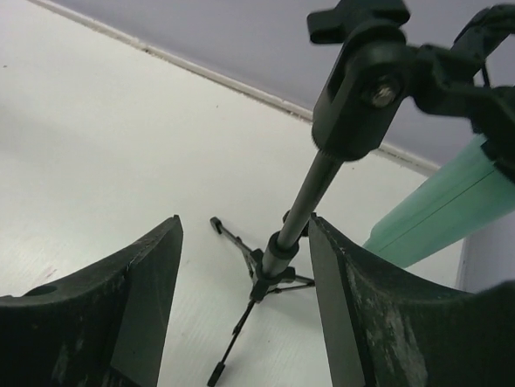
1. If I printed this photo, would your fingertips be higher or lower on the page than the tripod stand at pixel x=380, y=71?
lower
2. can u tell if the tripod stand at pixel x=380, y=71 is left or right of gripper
right
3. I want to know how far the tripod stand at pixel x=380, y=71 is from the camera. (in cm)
approx. 8.4 cm
